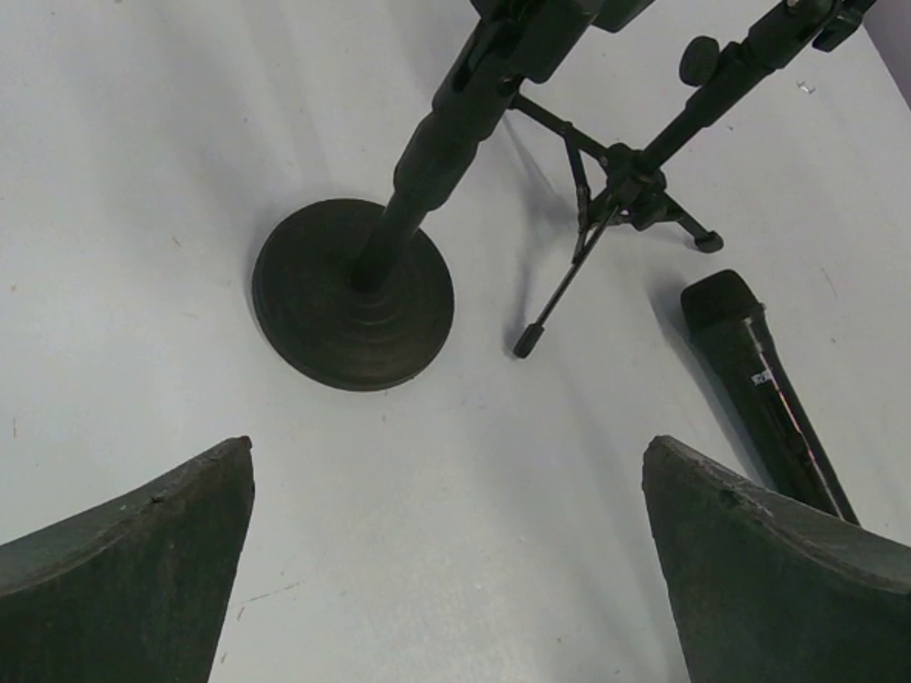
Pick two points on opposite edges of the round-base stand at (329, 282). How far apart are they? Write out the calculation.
Real span: about 10.9 cm
Edge pixels: (264, 242), (440, 350)
Span in the image = sqrt((440 - 264)^2 + (350 - 242)^2) = 206 px
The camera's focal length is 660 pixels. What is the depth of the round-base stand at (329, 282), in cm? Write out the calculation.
Depth = focal length * real span / span in the image = 660 * 10.9 / 206 = 34.9 cm
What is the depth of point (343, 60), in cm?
41.7
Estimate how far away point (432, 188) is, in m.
0.257
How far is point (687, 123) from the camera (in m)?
0.344
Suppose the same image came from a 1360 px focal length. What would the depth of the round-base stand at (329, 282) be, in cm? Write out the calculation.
Depth = focal length * real span / span in the image = 1360 * 10.9 / 206 = 72.0 cm
